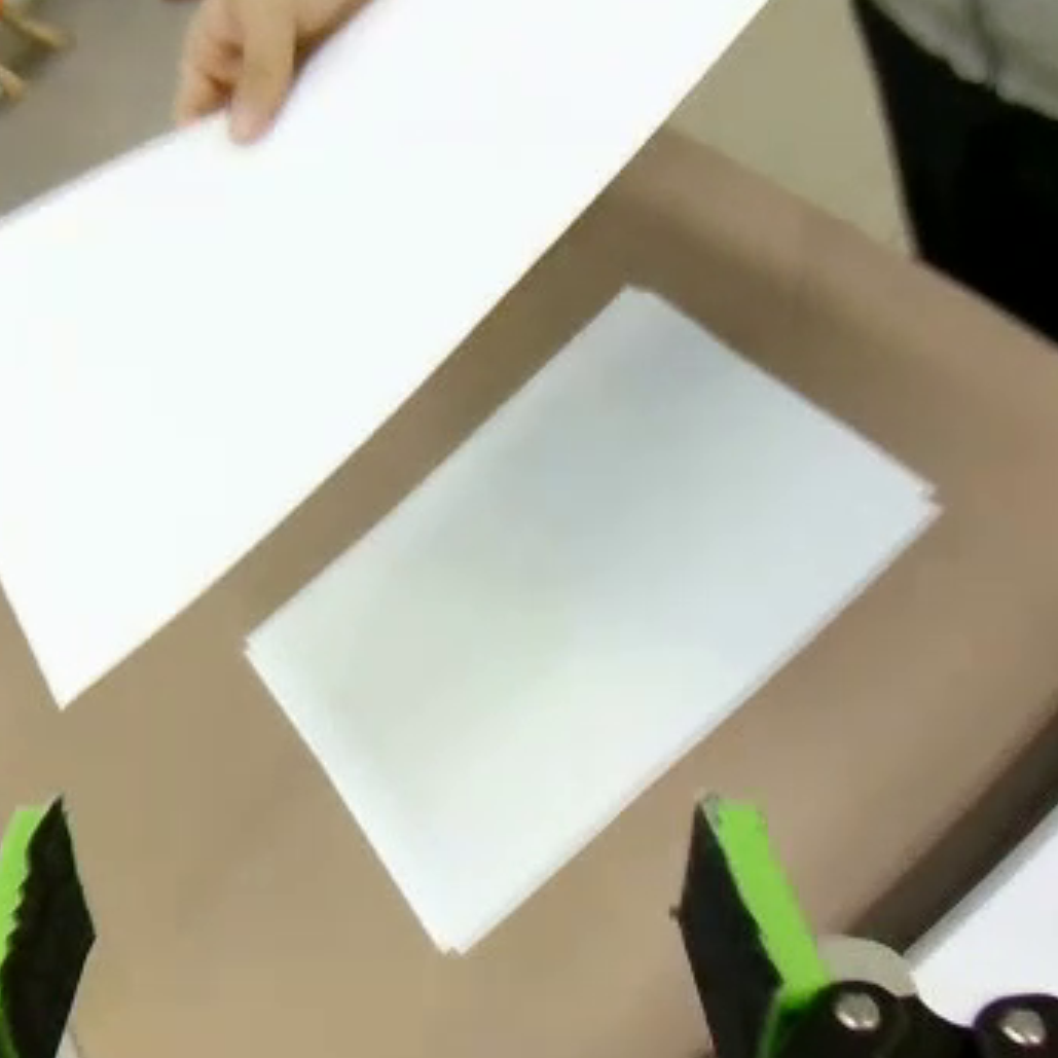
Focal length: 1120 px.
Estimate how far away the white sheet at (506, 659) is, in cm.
54.4
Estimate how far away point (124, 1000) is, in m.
0.524
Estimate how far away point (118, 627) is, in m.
0.309
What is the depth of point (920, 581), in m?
0.443
